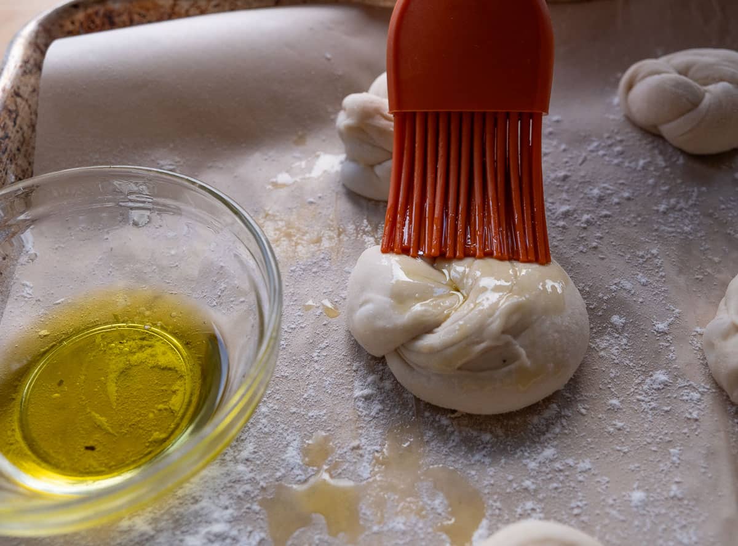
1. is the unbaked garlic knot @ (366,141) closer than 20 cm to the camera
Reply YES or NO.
NO
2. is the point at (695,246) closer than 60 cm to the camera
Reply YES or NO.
YES
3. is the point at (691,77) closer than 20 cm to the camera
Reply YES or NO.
NO
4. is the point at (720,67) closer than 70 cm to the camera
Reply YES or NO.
YES
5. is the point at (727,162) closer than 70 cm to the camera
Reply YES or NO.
YES
